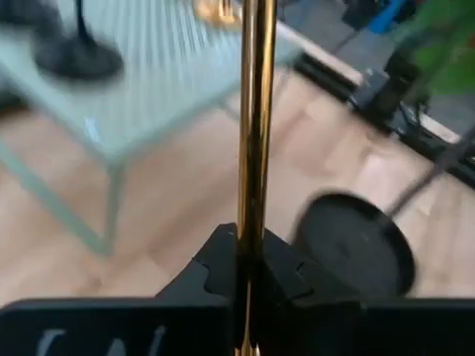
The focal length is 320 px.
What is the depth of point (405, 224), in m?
0.503
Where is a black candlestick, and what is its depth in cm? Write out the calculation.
Pixel: (74, 57)
Opposite edges: (45, 72), (93, 38)
Apparent span = sqrt((93 - 45)**2 + (72 - 38)**2) = 59 px
Actual span ~ 4.4 cm
Depth = focal length * actual span / apparent span = 320 * 4.4 / 59 = 23.9 cm
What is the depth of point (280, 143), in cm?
53.2
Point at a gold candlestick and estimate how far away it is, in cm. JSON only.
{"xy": [252, 149], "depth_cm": 7.7}
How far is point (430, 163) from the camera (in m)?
0.641
